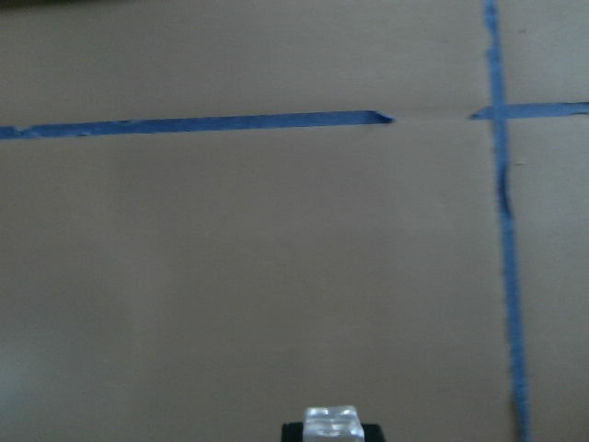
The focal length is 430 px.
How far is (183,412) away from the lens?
0.298 meters

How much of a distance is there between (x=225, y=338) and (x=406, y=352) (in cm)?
12.7

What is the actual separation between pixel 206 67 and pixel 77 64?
0.096 m

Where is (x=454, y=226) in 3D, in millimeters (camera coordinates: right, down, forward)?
(110, 5, 296)

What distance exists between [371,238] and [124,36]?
231 millimetres

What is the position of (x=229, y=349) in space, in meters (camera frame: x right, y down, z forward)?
(-0.046, 0.091, 0.299)

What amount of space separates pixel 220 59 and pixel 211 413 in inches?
9.92

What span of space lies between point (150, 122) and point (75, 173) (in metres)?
0.065

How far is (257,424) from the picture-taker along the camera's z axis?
0.296 meters

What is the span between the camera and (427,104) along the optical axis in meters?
0.300

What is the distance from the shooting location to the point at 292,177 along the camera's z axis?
302mm

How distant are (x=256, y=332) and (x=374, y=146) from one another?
155mm

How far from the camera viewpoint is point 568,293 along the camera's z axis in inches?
11.47

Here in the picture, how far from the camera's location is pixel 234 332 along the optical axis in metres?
0.299

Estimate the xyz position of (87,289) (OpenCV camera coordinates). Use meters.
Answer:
(-0.149, 0.050, 0.305)

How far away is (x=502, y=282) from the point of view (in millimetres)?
293

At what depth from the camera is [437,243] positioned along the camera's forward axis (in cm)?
29.6

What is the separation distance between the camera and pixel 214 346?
300 millimetres
